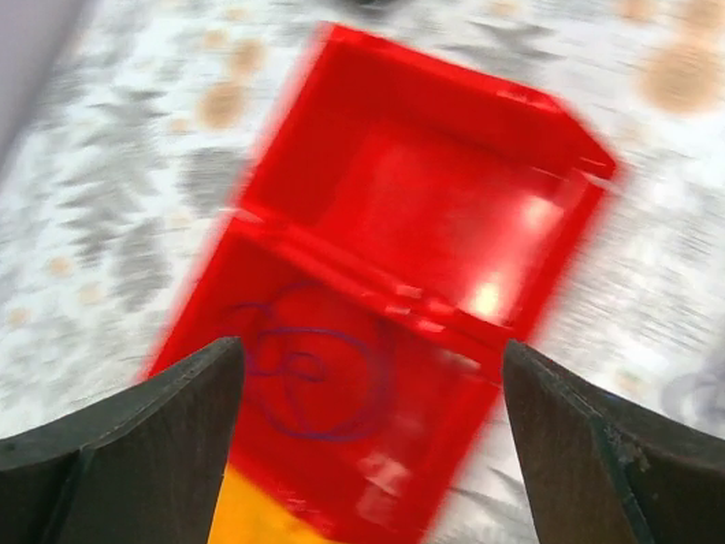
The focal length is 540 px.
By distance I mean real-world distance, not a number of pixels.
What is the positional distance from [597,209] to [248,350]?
0.234 m

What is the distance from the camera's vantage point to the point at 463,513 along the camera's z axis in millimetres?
311

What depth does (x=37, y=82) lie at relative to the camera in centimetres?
47.9

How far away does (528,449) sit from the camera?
12.1cm

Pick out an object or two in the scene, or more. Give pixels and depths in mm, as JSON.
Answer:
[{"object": "red tray", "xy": [416, 201], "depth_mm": 350}]

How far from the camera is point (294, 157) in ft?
1.038

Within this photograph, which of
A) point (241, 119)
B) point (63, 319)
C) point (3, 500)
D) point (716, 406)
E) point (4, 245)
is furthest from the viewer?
point (4, 245)

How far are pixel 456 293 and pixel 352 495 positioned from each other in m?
0.134

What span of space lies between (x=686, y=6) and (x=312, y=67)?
0.225 meters

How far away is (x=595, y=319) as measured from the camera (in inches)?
11.95

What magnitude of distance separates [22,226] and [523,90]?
42.9 centimetres

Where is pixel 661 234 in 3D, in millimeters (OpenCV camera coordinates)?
(170, -21, 299)

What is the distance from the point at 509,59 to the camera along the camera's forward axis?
346mm

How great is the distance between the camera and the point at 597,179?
0.277 meters

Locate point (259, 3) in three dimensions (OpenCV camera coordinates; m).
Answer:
(-0.080, -0.208, 0.421)

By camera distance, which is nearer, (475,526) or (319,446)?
(475,526)

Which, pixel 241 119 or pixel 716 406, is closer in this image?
pixel 716 406

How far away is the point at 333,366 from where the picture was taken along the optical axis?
1.142 ft
